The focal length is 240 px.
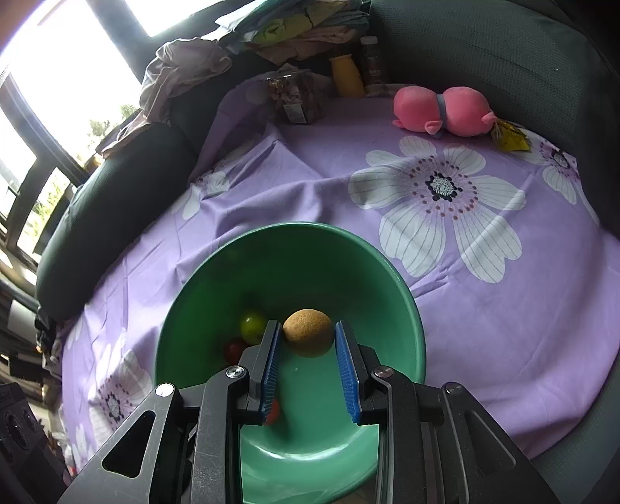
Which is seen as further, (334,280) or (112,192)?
(112,192)

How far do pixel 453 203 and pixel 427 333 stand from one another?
15.9 centimetres

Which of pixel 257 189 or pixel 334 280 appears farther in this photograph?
pixel 257 189

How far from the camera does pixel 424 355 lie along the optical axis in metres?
0.100

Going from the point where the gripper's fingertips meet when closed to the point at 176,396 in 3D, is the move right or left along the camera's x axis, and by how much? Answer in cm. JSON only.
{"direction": "left", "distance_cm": 4.6}

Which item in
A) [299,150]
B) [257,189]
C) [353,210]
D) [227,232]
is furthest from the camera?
[299,150]

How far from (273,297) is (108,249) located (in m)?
0.544

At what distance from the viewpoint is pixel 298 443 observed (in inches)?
6.25

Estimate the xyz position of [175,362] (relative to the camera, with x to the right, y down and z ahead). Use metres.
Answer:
(-0.119, 0.085, 0.175)

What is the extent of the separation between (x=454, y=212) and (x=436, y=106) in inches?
7.65

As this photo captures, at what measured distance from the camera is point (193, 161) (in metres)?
0.487

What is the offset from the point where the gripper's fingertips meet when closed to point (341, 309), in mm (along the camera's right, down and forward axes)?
(27, 1, 74)

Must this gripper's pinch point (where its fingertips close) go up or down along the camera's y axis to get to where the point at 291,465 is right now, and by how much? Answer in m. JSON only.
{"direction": "down", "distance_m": 0.121}

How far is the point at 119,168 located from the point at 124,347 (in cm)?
42.7

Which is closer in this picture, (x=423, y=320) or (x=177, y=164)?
(x=423, y=320)

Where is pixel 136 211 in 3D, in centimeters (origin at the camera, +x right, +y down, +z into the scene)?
(-41.9, -13.2, 45.9)

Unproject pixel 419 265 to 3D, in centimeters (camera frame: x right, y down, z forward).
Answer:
(10.4, 0.0, 21.2)

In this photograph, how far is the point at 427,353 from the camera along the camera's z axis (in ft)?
0.553

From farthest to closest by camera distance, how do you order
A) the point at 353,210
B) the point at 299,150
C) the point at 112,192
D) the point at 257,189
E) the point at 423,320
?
the point at 112,192 > the point at 299,150 > the point at 257,189 > the point at 353,210 > the point at 423,320

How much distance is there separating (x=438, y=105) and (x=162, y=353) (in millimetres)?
472

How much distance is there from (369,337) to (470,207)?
194 mm

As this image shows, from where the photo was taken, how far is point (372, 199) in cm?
26.7

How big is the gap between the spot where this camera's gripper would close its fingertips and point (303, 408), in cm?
9.6

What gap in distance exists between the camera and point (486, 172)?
247mm

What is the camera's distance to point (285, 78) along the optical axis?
14.08 inches

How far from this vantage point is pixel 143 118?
438 millimetres

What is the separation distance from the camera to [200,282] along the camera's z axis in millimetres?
200
